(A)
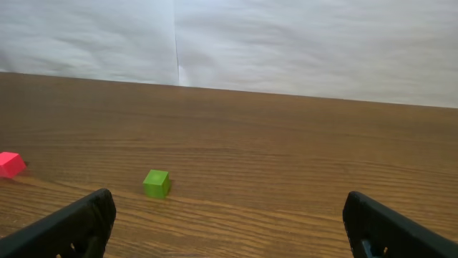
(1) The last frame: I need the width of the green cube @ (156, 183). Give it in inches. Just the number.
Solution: 1.4
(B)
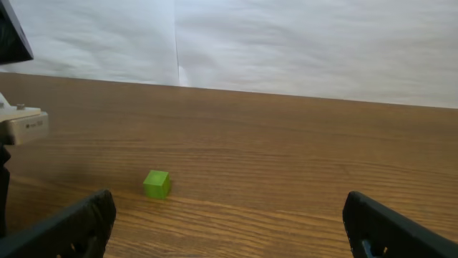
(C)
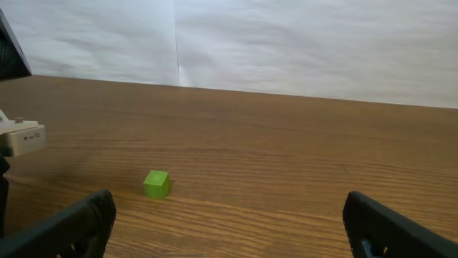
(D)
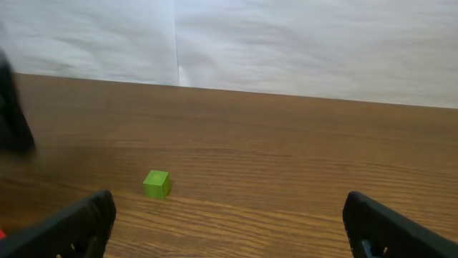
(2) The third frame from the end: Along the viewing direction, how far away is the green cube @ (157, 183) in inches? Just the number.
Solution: 11.9
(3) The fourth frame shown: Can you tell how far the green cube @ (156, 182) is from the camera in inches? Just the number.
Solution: 12.0
